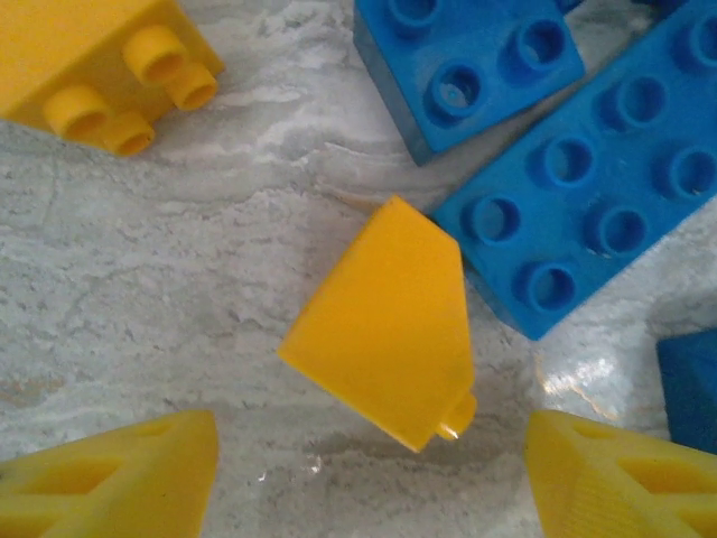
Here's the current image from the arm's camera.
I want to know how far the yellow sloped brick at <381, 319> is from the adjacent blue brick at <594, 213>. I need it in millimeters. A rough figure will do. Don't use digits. Forty-four millimetres
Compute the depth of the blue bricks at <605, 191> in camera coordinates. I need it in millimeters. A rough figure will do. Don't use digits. Seventy-nine millimetres
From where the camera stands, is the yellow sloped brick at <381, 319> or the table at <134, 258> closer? The yellow sloped brick
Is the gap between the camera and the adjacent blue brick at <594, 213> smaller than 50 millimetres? No
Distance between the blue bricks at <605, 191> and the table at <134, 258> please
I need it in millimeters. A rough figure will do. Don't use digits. Ninety-eight millimetres
